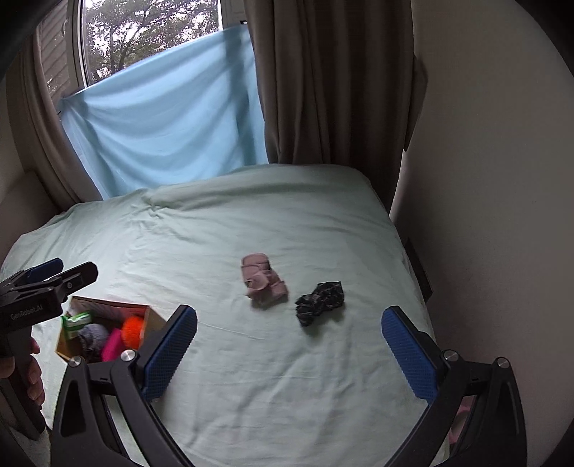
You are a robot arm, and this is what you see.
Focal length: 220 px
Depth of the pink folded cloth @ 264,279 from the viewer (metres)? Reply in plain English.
The camera sees the pink folded cloth @ 264,279 at a depth of 0.414 m.
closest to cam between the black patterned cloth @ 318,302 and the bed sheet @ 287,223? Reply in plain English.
In the comparison between the black patterned cloth @ 318,302 and the bed sheet @ 287,223, the closer to the camera is the black patterned cloth.
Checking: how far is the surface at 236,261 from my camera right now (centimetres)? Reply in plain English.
The distance between the lens and the surface at 236,261 is 49.8 cm.
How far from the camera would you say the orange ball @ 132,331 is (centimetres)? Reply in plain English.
The orange ball @ 132,331 has a depth from the camera of 30.7 cm.
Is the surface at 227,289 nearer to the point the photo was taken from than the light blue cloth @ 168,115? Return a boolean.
true
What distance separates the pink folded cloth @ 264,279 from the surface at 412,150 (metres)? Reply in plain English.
The distance of the pink folded cloth @ 264,279 from the surface at 412,150 is about 0.707 m.
